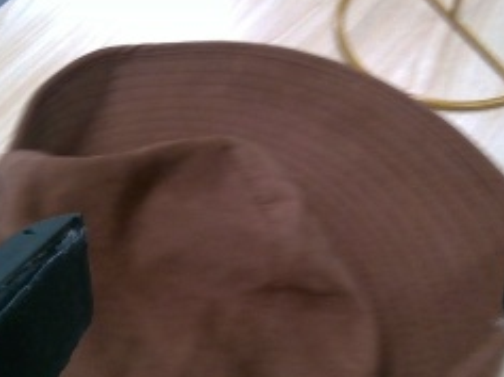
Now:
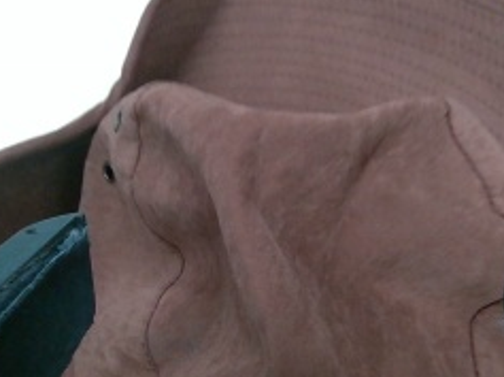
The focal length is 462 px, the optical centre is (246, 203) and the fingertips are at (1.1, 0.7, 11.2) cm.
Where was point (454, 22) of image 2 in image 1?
[287, 81]
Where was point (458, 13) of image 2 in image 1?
[289, 74]
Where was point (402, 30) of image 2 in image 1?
[251, 92]
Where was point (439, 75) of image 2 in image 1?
[283, 123]
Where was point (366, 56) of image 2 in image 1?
[226, 116]
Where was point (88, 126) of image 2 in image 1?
out of view
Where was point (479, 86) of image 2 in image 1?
[313, 127]
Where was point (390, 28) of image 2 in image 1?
[241, 92]
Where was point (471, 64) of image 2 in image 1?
[305, 111]
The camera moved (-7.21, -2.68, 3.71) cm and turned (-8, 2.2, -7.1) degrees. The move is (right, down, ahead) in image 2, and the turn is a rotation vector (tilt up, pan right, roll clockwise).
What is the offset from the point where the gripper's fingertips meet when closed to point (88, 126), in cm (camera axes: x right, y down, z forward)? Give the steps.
Same point in image 1: out of view, so can't triangulate
Estimated depth ≈ 18.3 cm
Right of the camera = (x - centre x) × depth / focal length = (88 - 246) × 18.3 / 462 = -6.3 cm
Down from the camera = (y - centre y) × depth / focal length = (126 - 203) × 18.3 / 462 = -3.1 cm
From the fingertips = (right, down, depth) - fingertips = (-6.3, -3.1, 18.3) - (1.1, 0.7, 11.2) = (-7.4, -3.8, 7.1) cm
Between the fingers? no
